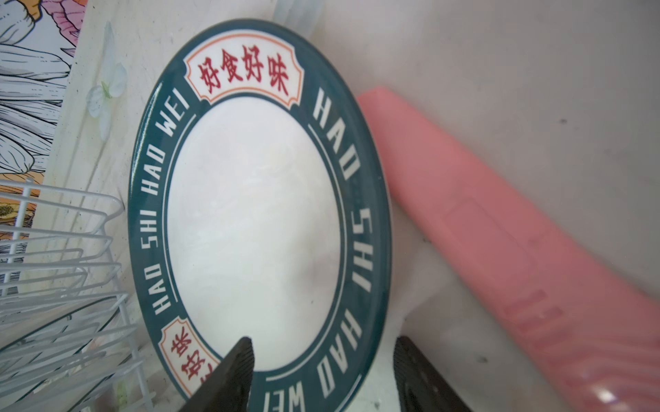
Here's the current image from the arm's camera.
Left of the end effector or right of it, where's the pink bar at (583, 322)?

Right.

